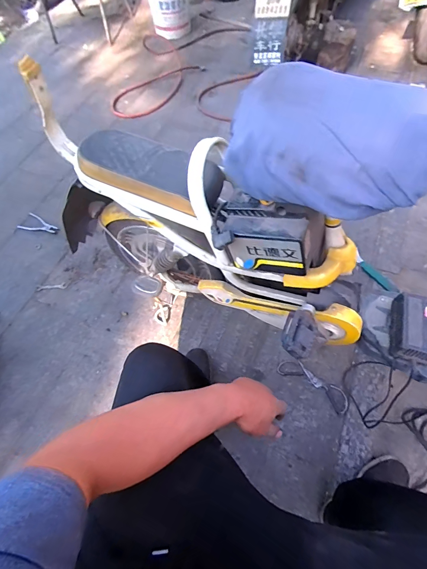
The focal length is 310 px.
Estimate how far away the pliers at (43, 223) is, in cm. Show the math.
Edge pixels: (17, 225), (57, 233)
True span parallel to the image plane ~ 18.3 cm
Span in the image = sqrt((57 - 17)**2 + (233 - 225)**2) = 41 px
Depth = focal length * true span / span in the image = 310 * 18.3 / 41 = 138.4 cm
